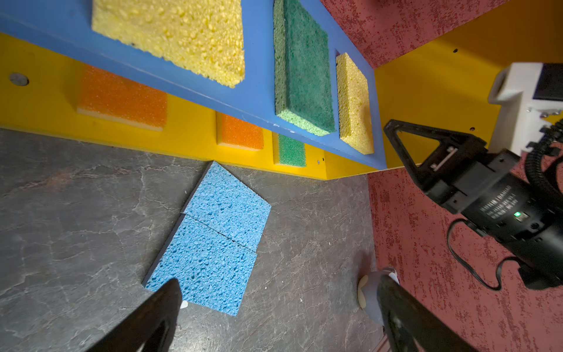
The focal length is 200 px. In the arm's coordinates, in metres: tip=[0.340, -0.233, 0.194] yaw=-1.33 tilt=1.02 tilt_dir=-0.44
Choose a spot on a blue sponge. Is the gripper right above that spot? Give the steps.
Blue sponge: pixel (223, 203)
Spot straight below the gripper: (161, 258)
Offset right in the picture ~ 0.069 m
Offset up in the picture ~ 0.059 m
Picture right, in the arm's axes = (cos(yaw), sin(yaw)) = (cos(-1.33), sin(-1.33)) = (0.238, -0.971)
Picture up, in the arm's axes = (-sin(yaw), cos(yaw)) = (0.971, 0.238)
Move = offset right * picture right + offset up * picture up = 0.069 * (0.238, -0.971) + 0.059 * (0.971, 0.238) = (0.074, -0.053) m
Goal = tip + move = (0.340, -0.233) + (0.074, -0.053) = (0.414, -0.286) m
Distance to move = sqrt(0.074**2 + (-0.053)**2) = 0.091 m
Lined up (within 0.02 m)? 0.091 >= 0.02, so no
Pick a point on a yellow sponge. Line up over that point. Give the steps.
Yellow sponge: pixel (356, 135)
Spot straight below the gripper: (161, 258)
Offset right in the picture ~ 0.171 m
Offset up in the picture ~ 0.139 m
Picture right, in the arm's axes = (cos(yaw), sin(yaw)) = (cos(-1.33), sin(-1.33)) = (0.238, -0.971)
Picture up, in the arm's axes = (-sin(yaw), cos(yaw)) = (0.971, 0.238)
Move = offset right * picture right + offset up * picture up = 0.171 * (0.238, -0.971) + 0.139 * (0.971, 0.238) = (0.176, -0.133) m
Goal = tip + move = (0.340, -0.233) + (0.176, -0.133) = (0.516, -0.366) m
Distance to move = sqrt(0.176**2 + (-0.133)**2) = 0.221 m
Lined up to begin with (within 0.02 m)? 0.221 >= 0.02, so no
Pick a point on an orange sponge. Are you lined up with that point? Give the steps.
Orange sponge: pixel (116, 99)
Spot straight below the gripper: (161, 258)
Offset right in the picture ~ -0.063 m
Offset up in the picture ~ 0.138 m
Picture right, in the arm's axes = (cos(yaw), sin(yaw)) = (cos(-1.33), sin(-1.33)) = (0.238, -0.971)
Picture up, in the arm's axes = (-sin(yaw), cos(yaw)) = (0.971, 0.238)
Move = offset right * picture right + offset up * picture up = -0.063 * (0.238, -0.971) + 0.138 * (0.971, 0.238) = (0.119, 0.094) m
Goal = tip + move = (0.340, -0.233) + (0.119, 0.094) = (0.459, -0.139) m
Distance to move = sqrt(0.119**2 + 0.094**2) = 0.152 m
Lined up (within 0.02 m)? 0.152 >= 0.02, so no
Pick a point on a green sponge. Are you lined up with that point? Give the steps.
Green sponge: pixel (303, 96)
Spot straight below the gripper: (161, 258)
Offset right in the picture ~ 0.053 m
Offset up in the picture ~ 0.134 m
Picture right, in the arm's axes = (cos(yaw), sin(yaw)) = (cos(-1.33), sin(-1.33)) = (0.238, -0.971)
Picture up, in the arm's axes = (-sin(yaw), cos(yaw)) = (0.971, 0.238)
Move = offset right * picture right + offset up * picture up = 0.053 * (0.238, -0.971) + 0.134 * (0.971, 0.238) = (0.143, -0.020) m
Goal = tip + move = (0.340, -0.233) + (0.143, -0.020) = (0.483, -0.253) m
Distance to move = sqrt(0.143**2 + (-0.020)**2) = 0.144 m
Lined up (within 0.02 m)? 0.144 >= 0.02, so no
